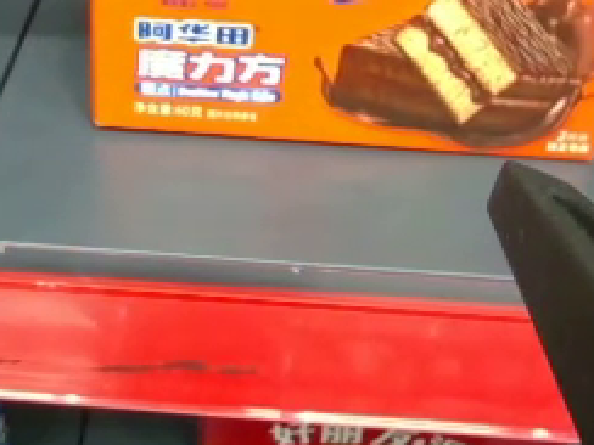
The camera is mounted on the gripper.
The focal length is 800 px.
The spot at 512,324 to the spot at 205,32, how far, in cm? I'd say 12.9 cm.
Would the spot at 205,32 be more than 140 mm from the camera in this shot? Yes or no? yes
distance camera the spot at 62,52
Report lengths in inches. Estimated at 12.4 in.
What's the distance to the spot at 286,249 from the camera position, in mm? Looks like 242 mm.
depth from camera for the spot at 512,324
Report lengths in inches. Approximately 9.7 in.
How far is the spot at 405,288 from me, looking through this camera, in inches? Roughly 9.6 in from the viewpoint.
